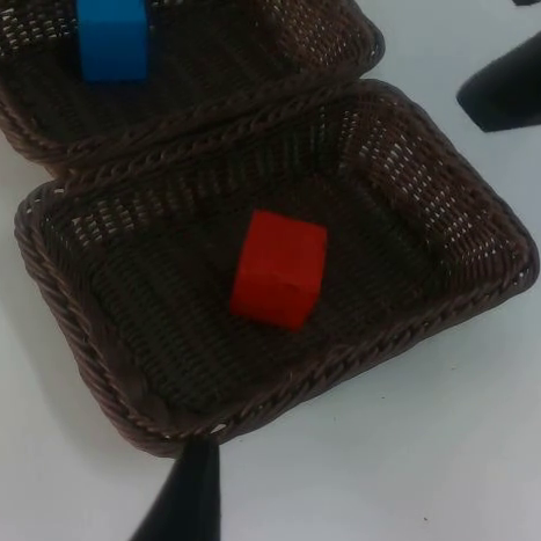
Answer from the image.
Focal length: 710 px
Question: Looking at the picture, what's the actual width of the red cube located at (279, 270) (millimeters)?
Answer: 50 mm.

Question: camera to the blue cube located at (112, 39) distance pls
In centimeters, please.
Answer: 52.6 cm.

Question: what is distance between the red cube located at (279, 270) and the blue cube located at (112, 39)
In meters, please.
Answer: 0.230 m.

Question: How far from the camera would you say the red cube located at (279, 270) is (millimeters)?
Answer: 422 mm.

